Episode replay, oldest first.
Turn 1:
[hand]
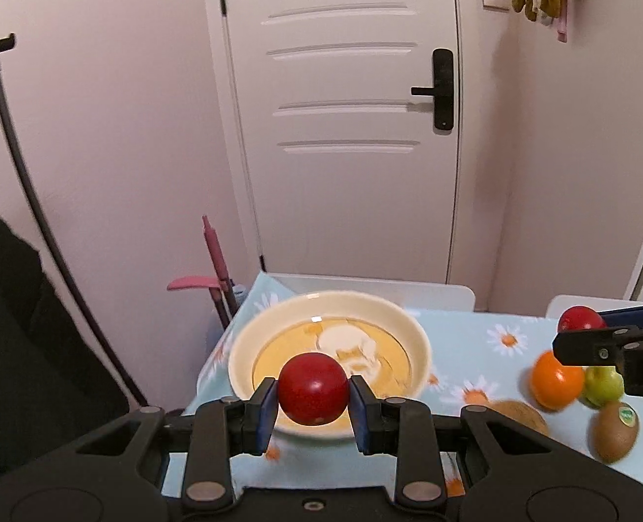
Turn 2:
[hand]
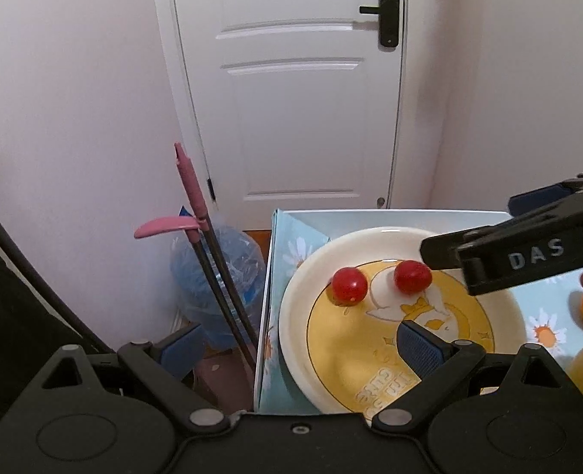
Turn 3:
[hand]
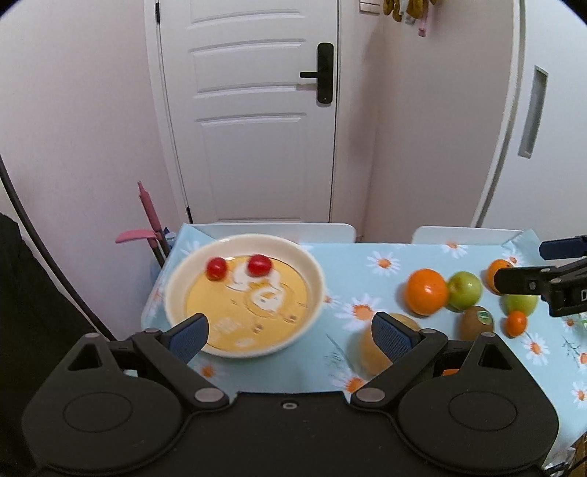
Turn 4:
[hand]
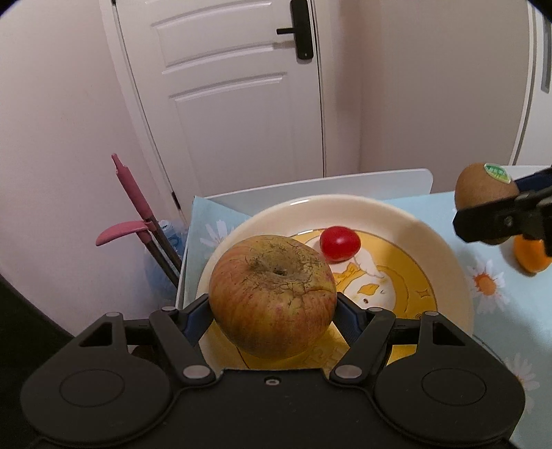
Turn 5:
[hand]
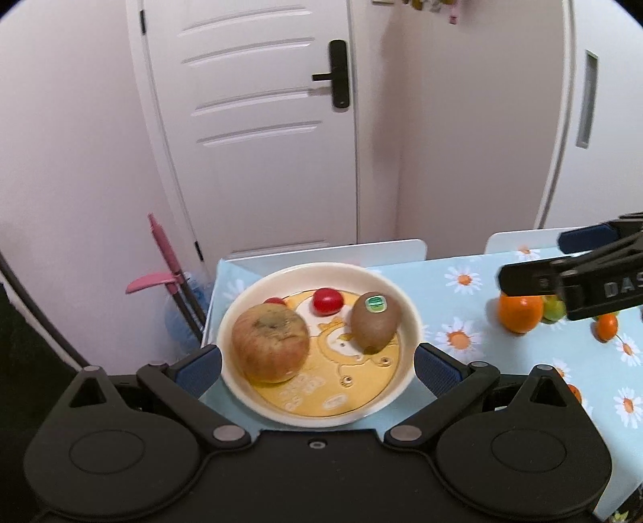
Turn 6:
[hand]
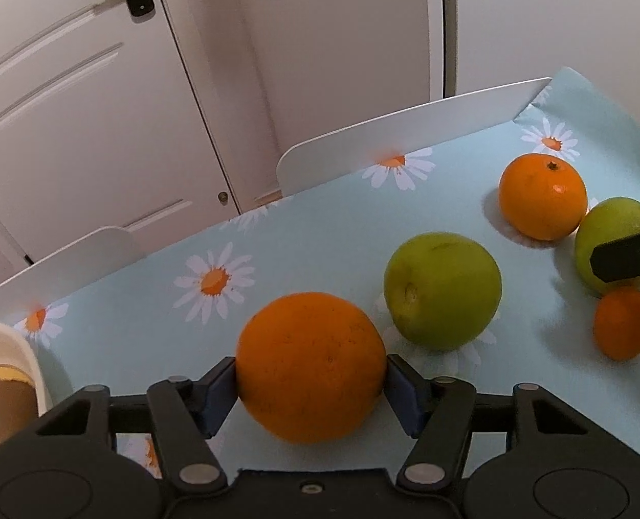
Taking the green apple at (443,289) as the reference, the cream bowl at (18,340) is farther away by 23 millimeters.
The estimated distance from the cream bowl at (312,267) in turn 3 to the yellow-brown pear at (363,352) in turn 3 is 139 millimeters.
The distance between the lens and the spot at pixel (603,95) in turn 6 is 231 millimeters.
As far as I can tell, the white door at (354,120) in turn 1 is 1177 millimeters from the camera.
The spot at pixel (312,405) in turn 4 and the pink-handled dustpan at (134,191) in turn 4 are 372 millimeters apart.
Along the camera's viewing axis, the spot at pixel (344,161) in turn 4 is 1211 millimeters out.
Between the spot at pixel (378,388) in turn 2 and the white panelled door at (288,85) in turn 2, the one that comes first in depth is the spot at pixel (378,388) in turn 2.
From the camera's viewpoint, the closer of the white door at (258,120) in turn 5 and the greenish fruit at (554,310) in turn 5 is the greenish fruit.
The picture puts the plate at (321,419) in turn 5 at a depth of 224 millimeters.
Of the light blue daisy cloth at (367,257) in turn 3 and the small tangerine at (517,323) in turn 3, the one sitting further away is the light blue daisy cloth.
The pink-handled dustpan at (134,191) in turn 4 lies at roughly 335 millimeters from the camera.
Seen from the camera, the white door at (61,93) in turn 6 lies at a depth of 788 millimeters.
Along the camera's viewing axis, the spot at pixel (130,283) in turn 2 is 807 millimeters out.
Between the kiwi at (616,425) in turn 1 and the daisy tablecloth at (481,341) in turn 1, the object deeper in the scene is the daisy tablecloth.
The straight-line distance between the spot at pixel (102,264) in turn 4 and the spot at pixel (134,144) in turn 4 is 563 millimeters.
